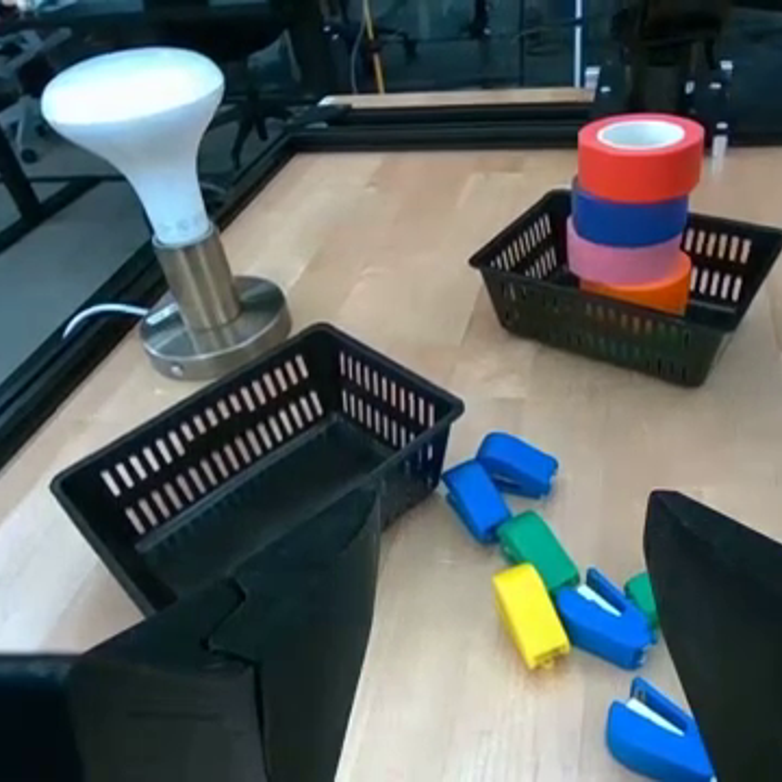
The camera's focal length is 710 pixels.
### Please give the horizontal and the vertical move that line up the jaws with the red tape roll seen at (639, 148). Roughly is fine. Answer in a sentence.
To point right at the red tape roll seen at (639, 148), I need to shift 85 millimetres right and 54 millimetres up.

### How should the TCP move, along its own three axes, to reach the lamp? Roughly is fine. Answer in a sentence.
In the end effector's own frame, reaching the lamp takes a move of 173 millimetres left, 78 millimetres up and 295 millimetres forward.

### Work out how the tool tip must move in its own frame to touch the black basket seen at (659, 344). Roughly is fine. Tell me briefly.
You'd move 106 millimetres right, 47 millimetres down and 277 millimetres forward.

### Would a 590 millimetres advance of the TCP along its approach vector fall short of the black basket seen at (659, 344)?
No

